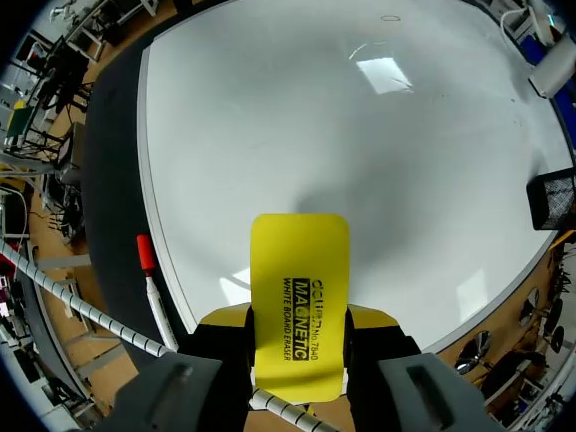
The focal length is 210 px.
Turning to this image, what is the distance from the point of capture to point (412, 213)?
0.17 m

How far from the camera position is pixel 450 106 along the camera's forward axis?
0.546ft

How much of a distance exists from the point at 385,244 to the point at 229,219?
0.14 m

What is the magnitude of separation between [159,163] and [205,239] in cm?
10.3

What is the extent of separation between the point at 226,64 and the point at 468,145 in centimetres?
29.7

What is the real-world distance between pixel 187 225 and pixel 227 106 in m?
0.13

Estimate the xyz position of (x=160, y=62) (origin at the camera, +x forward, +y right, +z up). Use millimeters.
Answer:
(211, -197, 230)

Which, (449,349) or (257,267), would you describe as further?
(449,349)

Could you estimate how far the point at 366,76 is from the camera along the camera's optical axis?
0.18m

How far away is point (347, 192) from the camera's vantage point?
0.17 meters

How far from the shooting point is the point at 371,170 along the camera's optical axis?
17.3 centimetres

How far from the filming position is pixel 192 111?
196 millimetres

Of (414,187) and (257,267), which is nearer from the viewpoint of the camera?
(257,267)

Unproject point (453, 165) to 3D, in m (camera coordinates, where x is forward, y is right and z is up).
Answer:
(0.164, 0.170, 0.053)

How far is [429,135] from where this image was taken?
0.553 ft

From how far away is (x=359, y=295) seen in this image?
169 millimetres

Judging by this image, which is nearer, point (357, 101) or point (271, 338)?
point (271, 338)

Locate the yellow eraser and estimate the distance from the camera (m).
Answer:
[300,262], 0.094 m
